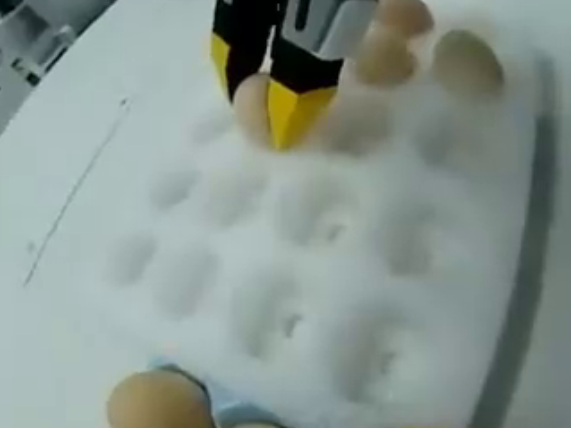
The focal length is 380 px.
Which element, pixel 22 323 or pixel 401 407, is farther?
pixel 22 323

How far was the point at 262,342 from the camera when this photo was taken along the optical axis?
0.498 feet

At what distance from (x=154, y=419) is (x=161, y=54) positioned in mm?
456

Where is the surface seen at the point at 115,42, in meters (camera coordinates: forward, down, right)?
(0.626, -0.339, -0.319)

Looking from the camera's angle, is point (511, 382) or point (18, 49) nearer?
point (511, 382)

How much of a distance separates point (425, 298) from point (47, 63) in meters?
2.81

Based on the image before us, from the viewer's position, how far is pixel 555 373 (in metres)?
0.12

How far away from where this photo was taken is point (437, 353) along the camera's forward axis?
0.12 meters

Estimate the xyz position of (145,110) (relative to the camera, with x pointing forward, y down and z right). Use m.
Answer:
(0.385, -0.116, -0.150)

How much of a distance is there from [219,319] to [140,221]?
0.332ft

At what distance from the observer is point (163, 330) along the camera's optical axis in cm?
17.5

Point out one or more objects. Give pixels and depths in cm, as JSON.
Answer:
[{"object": "white egg tray", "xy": [231, 201], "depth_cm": 20.6}]

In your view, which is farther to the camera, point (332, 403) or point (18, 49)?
point (18, 49)

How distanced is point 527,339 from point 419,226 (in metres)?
0.07

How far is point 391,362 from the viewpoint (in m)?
0.13

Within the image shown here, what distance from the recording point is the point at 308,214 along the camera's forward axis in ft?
0.59

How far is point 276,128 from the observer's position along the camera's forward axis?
187 millimetres

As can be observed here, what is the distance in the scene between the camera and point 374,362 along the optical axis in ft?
0.42
